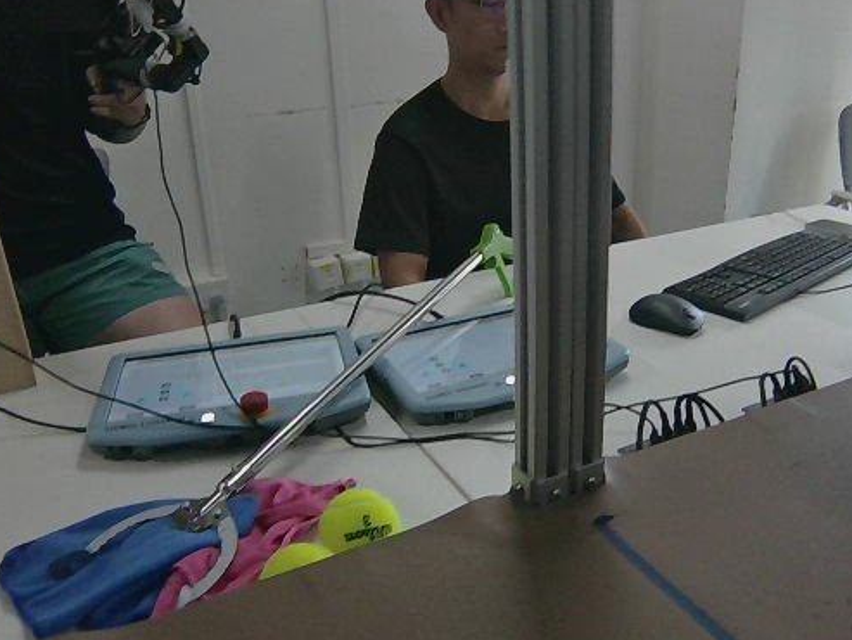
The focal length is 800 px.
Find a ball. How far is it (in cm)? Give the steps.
Position in the image: (358, 518)
Endpoints: (318, 530), (392, 505)
Span in the image = √((392 - 318)² + (530 - 505)²) = 78 px
Real span ≈ 6.3 cm
Depth = focal length · real span / span in the image = 800 · 6.3 / 78 = 64.6 cm
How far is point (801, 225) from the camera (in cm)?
158.1
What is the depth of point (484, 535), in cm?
56.3
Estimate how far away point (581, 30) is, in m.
0.48
